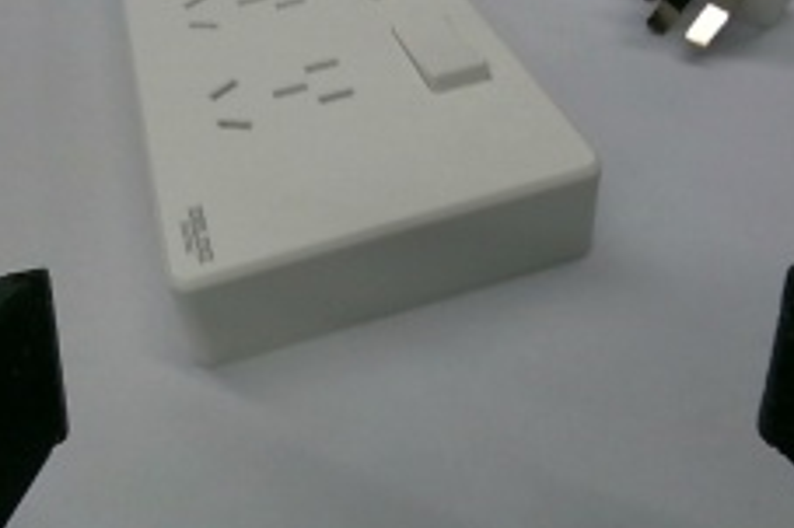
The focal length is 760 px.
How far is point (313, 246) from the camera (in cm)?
14.0
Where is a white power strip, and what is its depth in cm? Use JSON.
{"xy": [376, 169], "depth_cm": 15.1}
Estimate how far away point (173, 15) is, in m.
0.200
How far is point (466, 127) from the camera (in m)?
0.156
